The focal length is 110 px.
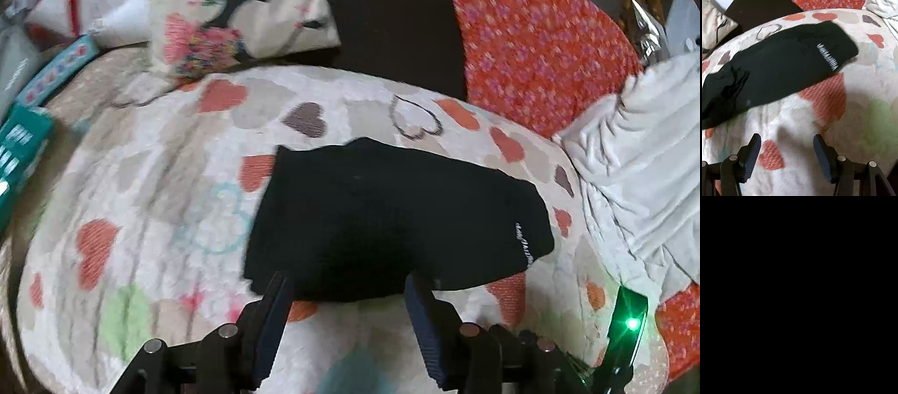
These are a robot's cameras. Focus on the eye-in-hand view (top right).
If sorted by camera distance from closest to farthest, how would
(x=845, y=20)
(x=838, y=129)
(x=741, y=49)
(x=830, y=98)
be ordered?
(x=838, y=129)
(x=830, y=98)
(x=845, y=20)
(x=741, y=49)

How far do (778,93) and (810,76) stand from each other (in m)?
0.061

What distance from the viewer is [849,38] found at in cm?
17.5

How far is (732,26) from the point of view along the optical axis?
38.9 centimetres

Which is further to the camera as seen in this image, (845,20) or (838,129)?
(845,20)

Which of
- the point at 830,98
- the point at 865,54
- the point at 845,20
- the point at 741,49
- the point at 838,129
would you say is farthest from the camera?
the point at 741,49

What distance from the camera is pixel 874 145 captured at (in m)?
0.122

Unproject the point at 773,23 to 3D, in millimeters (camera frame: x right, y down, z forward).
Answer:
(-92, -293, 362)

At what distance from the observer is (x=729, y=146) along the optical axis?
0.539 ft

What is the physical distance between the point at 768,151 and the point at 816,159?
0.226 ft

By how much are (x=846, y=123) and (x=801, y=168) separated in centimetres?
8.5

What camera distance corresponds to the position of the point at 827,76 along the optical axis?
0.188m

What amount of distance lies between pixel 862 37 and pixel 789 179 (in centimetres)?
34.4

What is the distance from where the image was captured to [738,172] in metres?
0.056

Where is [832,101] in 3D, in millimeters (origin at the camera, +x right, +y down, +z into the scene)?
(49, 5, 165)

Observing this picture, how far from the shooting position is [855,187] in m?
0.098

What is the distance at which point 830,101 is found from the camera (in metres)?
0.166

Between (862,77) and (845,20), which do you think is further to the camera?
(845,20)

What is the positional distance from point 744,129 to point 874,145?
0.686ft

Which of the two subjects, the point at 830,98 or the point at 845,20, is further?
the point at 845,20

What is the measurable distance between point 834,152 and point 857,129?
7.8cm

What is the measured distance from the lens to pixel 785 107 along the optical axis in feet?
0.570

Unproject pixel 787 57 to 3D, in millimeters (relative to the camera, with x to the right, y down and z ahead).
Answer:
(-20, -71, 190)
